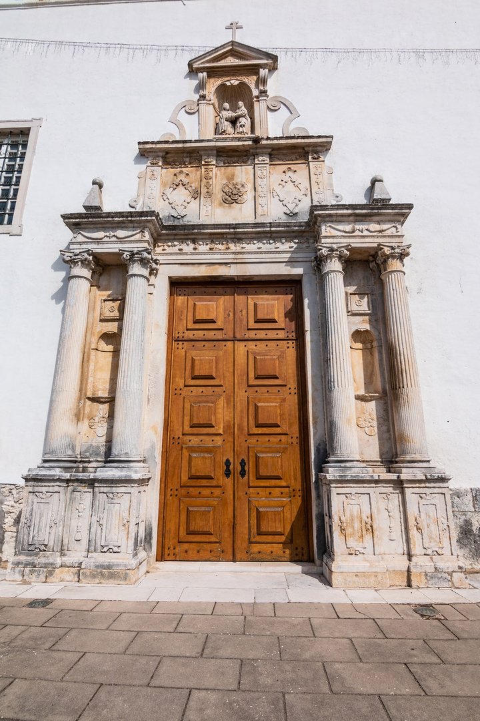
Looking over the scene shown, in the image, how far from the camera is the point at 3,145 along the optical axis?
23.0 ft

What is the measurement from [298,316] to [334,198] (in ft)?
6.23

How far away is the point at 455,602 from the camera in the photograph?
12.4 ft

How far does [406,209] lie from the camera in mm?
5402

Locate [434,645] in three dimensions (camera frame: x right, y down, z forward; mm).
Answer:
(1418, 2080, 2891)

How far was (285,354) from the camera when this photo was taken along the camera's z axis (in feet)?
18.2

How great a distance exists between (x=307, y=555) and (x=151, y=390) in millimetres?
2880

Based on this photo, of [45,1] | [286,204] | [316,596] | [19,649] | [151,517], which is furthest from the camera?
[45,1]

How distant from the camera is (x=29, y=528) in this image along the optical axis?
179 inches

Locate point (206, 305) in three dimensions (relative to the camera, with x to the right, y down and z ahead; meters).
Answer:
(-0.49, -0.80, 5.73)

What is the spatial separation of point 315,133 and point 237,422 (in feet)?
15.5

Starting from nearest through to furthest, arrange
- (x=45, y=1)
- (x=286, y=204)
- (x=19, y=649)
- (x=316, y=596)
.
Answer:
(x=19, y=649), (x=316, y=596), (x=286, y=204), (x=45, y=1)

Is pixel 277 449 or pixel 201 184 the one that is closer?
pixel 277 449

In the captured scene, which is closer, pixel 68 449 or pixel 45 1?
pixel 68 449

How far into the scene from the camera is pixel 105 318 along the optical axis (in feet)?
18.4

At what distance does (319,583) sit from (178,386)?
2.92 meters

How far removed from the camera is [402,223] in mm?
5445

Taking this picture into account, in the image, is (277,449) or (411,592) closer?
(411,592)

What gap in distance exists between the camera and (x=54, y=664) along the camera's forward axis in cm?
262

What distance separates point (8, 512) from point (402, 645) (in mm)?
4823

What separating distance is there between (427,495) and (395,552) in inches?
28.1

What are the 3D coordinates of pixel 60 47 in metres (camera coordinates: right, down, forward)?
(-3.27, -5.70, 7.21)

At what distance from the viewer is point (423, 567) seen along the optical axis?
13.9 ft
